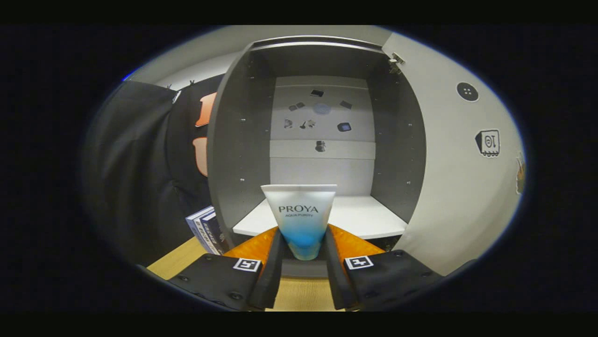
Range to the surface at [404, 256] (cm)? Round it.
7cm
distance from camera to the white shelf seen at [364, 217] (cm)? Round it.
32cm
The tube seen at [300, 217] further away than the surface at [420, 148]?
nope
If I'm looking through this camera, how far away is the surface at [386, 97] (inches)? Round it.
13in
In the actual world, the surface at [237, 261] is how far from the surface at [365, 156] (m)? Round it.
0.52m
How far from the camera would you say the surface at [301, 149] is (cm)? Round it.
52cm
